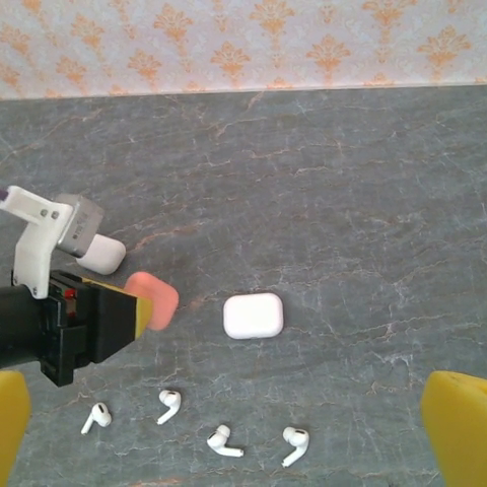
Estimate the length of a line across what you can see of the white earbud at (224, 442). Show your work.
True size ≈ 3.0 cm
Opposite edges: (214, 432), (239, 457)
Apparent size = √((239 − 214)² + (457 − 432)²) = 35 px
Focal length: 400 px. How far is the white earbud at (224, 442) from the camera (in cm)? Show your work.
Depth = focal length × true size ÷ apparent size = 400 × 3.0 ÷ 35 = 34.3 cm
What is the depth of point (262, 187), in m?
0.496
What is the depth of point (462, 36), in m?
0.487
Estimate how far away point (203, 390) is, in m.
0.383
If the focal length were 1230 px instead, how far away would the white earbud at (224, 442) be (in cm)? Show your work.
Depth = focal length × true size ÷ apparent size = 1230 × 3.0 ÷ 35 = 105.4 cm
